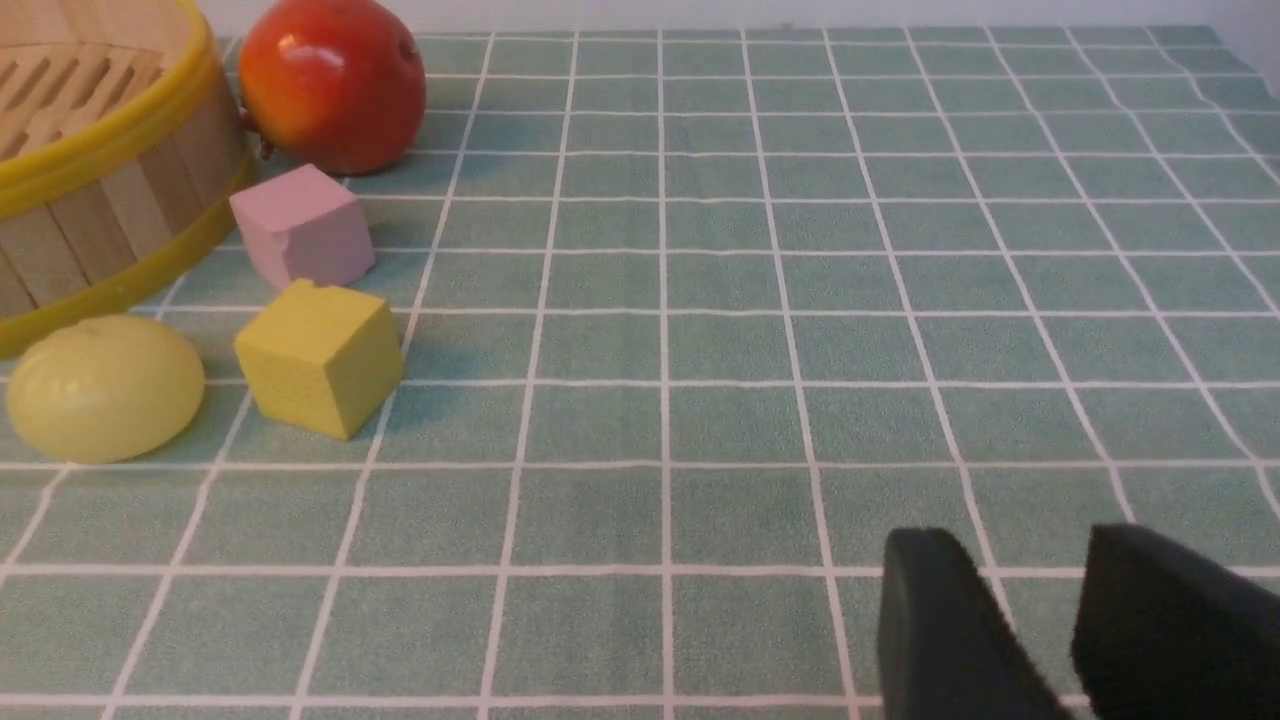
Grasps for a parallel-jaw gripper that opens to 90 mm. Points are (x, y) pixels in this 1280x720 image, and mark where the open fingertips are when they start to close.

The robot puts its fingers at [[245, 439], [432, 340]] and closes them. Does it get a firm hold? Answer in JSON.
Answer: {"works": true}

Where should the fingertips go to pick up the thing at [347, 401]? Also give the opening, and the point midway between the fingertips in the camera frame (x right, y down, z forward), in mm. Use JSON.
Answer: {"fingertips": [[224, 385], [440, 363]], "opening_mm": 73, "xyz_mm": [-114, -1, 319]}

